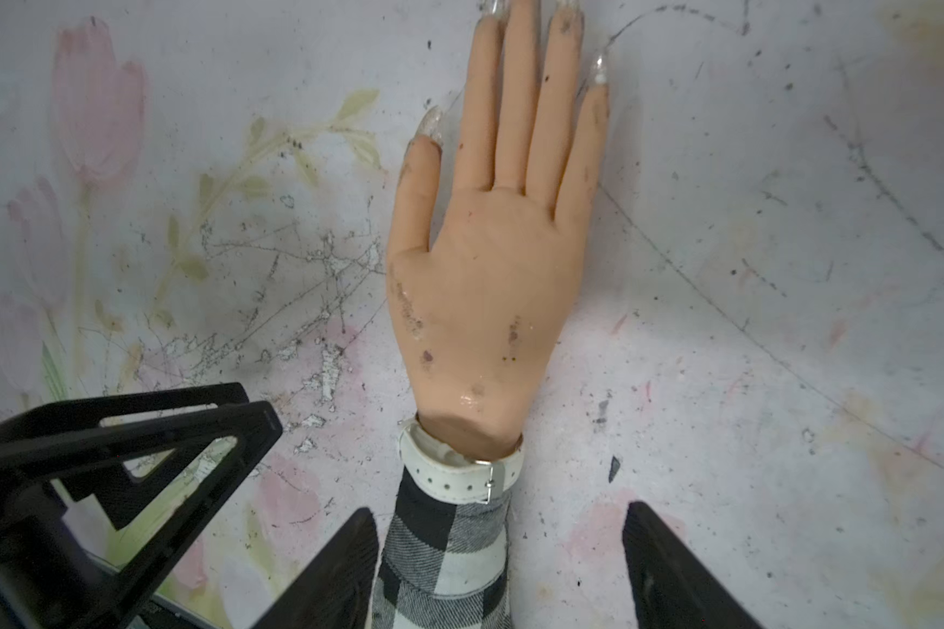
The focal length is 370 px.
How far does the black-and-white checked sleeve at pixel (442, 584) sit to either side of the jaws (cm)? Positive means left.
2.3

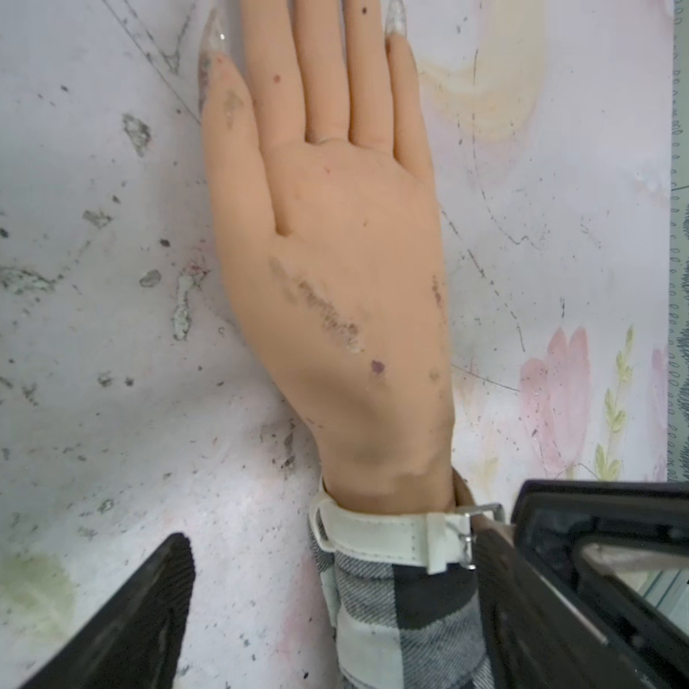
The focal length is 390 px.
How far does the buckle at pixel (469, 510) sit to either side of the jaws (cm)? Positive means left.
-4.3

